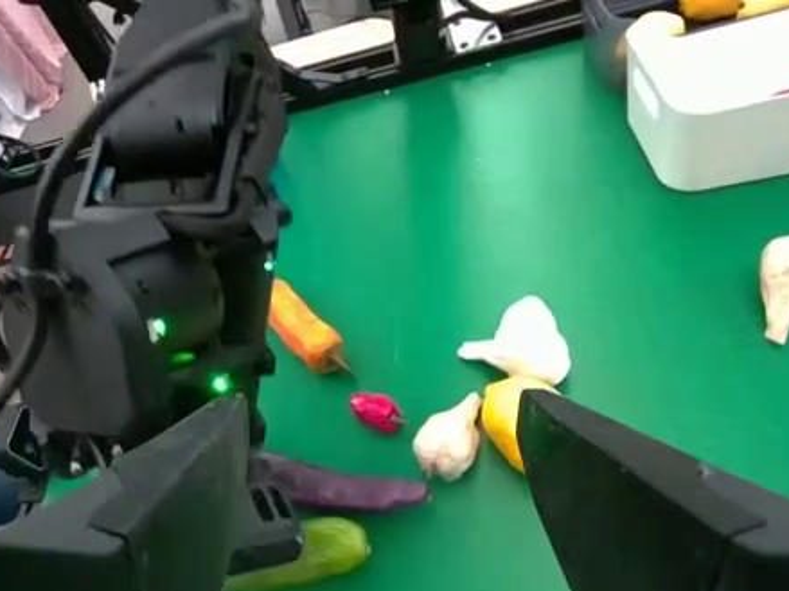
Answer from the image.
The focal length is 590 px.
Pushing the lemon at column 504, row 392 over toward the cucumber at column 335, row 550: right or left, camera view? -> Left
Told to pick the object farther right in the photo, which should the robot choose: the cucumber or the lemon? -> The lemon
